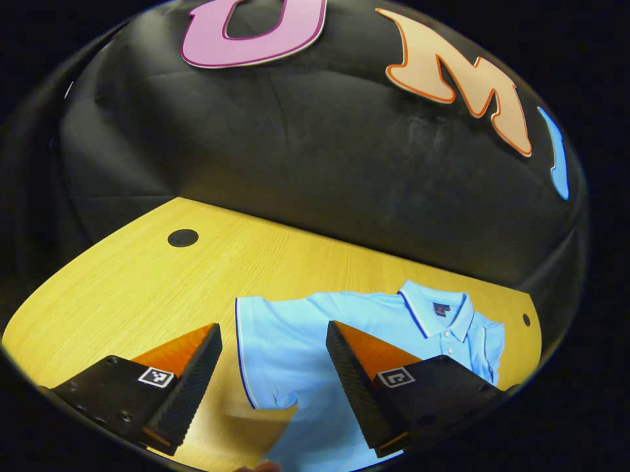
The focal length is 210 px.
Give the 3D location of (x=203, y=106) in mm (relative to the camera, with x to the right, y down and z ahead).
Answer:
(-168, -247, 246)

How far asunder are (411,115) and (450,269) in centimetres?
35.3

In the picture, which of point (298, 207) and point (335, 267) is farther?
point (298, 207)

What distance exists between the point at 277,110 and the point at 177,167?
9.32 inches

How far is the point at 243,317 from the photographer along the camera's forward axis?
0.20 metres

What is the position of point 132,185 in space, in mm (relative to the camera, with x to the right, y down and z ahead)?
(-407, -139, 329)

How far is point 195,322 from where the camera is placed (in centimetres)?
18.0

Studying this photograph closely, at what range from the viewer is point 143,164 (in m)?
0.31

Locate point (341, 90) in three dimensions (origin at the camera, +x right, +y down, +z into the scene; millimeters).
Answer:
(50, -230, 227)

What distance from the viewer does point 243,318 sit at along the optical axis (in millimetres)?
202

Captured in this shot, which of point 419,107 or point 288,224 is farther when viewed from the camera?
point 288,224

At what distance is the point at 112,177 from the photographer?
297 millimetres

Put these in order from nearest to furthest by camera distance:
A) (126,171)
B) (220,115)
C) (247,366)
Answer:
(247,366)
(220,115)
(126,171)

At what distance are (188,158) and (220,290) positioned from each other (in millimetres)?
285

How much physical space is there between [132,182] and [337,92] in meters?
0.47

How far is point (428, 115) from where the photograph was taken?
0.23m

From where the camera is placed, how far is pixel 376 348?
0.11m

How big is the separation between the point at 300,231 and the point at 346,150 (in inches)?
7.34

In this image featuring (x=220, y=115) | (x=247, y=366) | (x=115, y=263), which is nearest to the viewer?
(x=247, y=366)

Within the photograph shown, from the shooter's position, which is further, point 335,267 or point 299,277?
point 335,267

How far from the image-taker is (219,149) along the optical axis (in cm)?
30.2

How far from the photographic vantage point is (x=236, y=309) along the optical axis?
211mm

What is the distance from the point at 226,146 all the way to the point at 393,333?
39.8cm
